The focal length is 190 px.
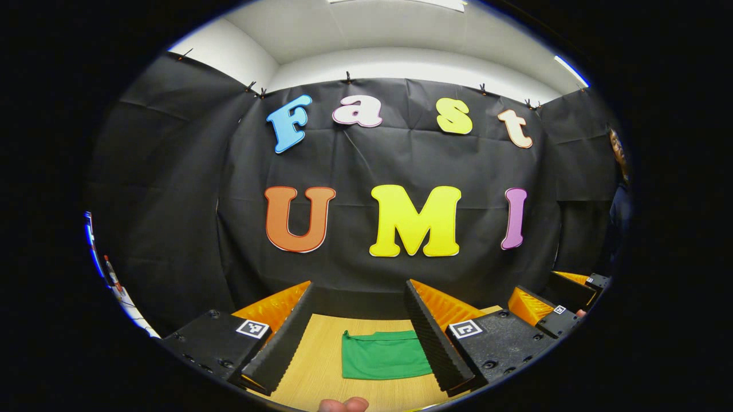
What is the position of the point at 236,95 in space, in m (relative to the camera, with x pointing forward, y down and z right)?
(0.642, -0.737, -0.737)

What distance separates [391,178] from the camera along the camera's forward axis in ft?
2.187

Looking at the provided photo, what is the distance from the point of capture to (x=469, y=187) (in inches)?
24.40

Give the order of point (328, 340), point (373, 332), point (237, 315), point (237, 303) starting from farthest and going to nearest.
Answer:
point (237, 303) → point (373, 332) → point (328, 340) → point (237, 315)

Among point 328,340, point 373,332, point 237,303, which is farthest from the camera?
point 237,303

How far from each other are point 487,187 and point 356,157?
0.544 meters

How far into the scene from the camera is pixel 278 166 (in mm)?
731

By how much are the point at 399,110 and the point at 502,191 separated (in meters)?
0.611

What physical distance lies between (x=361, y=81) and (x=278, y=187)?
0.774 m

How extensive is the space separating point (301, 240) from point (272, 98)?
0.944 m

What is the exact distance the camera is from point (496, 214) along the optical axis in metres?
0.584

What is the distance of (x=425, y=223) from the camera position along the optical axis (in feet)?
2.053

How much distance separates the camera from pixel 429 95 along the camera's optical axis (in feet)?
2.343

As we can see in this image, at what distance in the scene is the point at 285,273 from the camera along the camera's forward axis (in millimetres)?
651

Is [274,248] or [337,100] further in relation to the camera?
[337,100]

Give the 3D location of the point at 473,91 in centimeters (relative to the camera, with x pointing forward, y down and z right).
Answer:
(67.4, -74.6, 60.1)

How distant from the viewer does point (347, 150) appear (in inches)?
27.97

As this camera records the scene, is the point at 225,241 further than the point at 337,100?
No

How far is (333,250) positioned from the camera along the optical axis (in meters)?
0.653

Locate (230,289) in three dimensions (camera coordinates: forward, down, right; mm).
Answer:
(601, 428, -632)

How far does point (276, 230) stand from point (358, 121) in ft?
2.088

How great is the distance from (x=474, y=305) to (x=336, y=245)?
67.1 centimetres

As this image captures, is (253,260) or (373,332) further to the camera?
(253,260)
